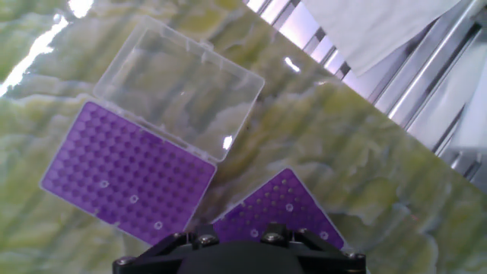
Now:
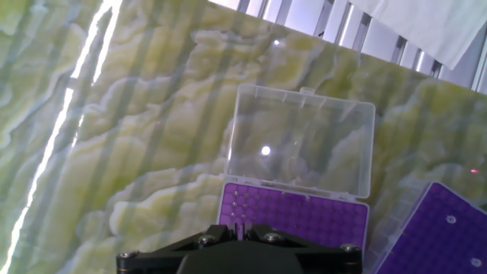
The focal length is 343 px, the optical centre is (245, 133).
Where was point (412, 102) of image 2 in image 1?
[309, 94]
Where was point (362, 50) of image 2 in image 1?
[280, 29]
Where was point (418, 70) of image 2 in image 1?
[325, 66]
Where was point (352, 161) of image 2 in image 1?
[232, 130]
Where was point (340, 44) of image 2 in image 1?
[261, 16]
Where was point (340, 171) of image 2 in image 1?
[218, 136]
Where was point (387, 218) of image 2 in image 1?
[245, 194]
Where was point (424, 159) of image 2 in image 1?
[300, 151]
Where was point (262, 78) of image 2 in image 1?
[176, 21]
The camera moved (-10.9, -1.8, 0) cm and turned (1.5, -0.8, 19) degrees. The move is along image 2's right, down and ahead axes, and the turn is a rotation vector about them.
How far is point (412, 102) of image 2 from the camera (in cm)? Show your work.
Same point in image 1: (309, 94)
Lens distortion: small
Corrected for the turn = (309, 94) rotated by (-1.5, 0.8, -19) degrees = (299, 83)
Disparity in x = 299 - 412 = -113 px
Pixels from centre = 299 - 245 = 54 px
Depth = (focal length · move right - pixels from centre · move ahead) / disparity = (343 · (-10.9) - 54 · 0) / (-113) = (-3738.7 - 0) / (-113) = -3738.7 / (-113) = 33.1 cm
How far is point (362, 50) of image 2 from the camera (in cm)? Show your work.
Same point in image 1: (280, 29)
Lens distortion: small
Corrected for the turn = (280, 29) rotated by (-1.5, 0.8, -19) degrees = (250, 32)
Disparity in x = 250 - 362 = -112 px
Pixels from centre = 250 - 245 = 5 px
Depth = (focal length · move right - pixels from centre · move ahead) / disparity = (343 · (-10.9) - 5 · 0) / (-112) = (-3738.7 - 0) / (-112) = -3738.7 / (-112) = 33.4 cm
